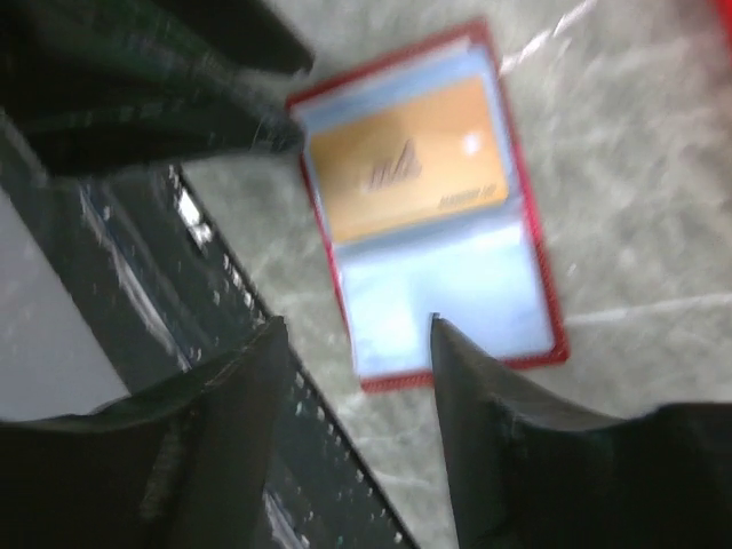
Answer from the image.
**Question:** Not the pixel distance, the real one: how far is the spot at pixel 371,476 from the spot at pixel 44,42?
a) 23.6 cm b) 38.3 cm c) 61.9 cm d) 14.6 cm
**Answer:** a) 23.6 cm

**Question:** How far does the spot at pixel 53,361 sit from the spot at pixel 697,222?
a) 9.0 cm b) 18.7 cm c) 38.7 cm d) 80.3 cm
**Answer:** c) 38.7 cm

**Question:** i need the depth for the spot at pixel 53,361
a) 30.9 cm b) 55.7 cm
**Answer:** a) 30.9 cm

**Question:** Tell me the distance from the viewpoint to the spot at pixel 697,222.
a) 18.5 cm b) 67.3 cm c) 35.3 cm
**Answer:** a) 18.5 cm

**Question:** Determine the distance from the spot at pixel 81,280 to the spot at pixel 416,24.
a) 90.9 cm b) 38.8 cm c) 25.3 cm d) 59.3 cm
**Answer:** c) 25.3 cm

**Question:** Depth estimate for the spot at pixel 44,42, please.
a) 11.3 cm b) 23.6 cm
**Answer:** a) 11.3 cm

